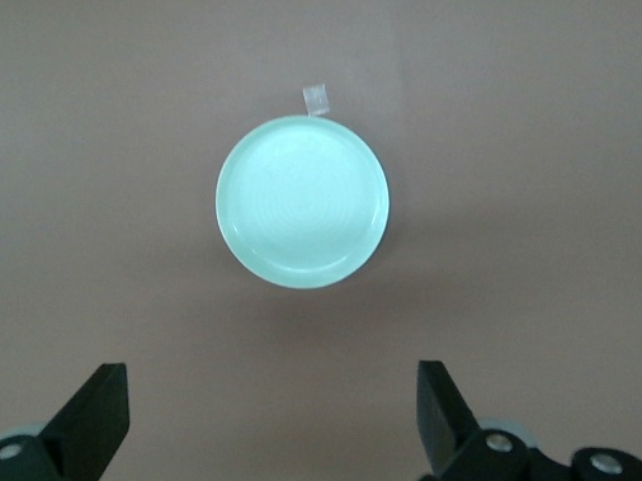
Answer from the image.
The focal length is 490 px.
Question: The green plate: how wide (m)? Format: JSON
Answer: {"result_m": 0.183}

